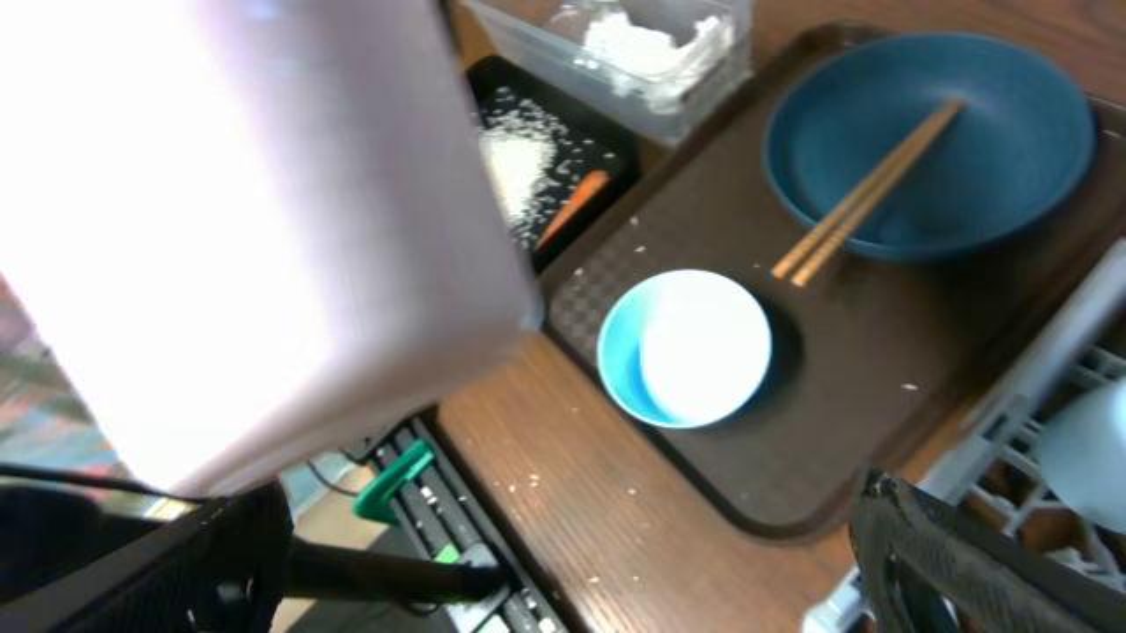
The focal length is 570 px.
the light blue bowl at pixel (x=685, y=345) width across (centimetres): 13
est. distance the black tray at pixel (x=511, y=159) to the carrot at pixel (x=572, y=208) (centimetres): 14
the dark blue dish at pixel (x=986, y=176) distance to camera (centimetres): 42
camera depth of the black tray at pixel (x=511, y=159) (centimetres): 63
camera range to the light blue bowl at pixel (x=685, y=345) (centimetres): 45
